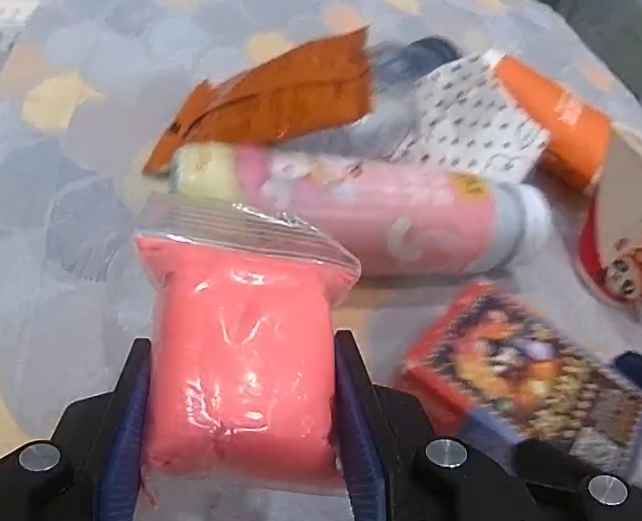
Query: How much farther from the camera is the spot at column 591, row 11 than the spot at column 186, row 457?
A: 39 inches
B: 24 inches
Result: A
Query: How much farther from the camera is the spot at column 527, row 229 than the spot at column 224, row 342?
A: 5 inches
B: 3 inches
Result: A
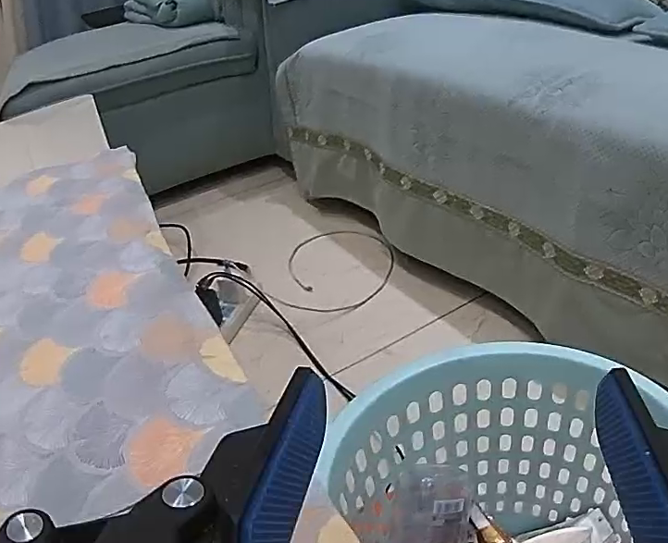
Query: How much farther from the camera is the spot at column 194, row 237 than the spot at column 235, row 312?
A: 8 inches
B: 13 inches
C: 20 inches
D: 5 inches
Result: B
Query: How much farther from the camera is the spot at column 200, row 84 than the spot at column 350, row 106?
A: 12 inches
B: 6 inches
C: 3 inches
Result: A
